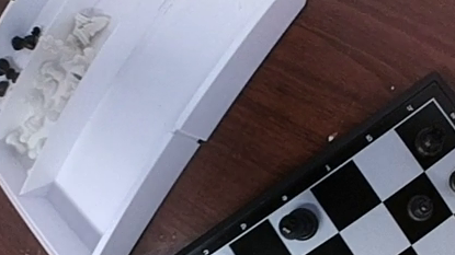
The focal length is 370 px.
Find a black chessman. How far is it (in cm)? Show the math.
Pixel: (298, 224)
Edge pixels: (280, 224), (318, 224)
Size in pixels = 318 − 280 = 38 px
Physical size ≈ 2.3 cm
Depth = focal length × physical size / size in pixels = 370 × 2.3 / 38 = 22.4 cm
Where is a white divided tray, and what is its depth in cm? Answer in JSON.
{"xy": [198, 1], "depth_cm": 27.4}
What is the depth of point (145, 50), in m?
0.281
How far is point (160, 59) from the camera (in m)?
0.276
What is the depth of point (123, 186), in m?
0.273
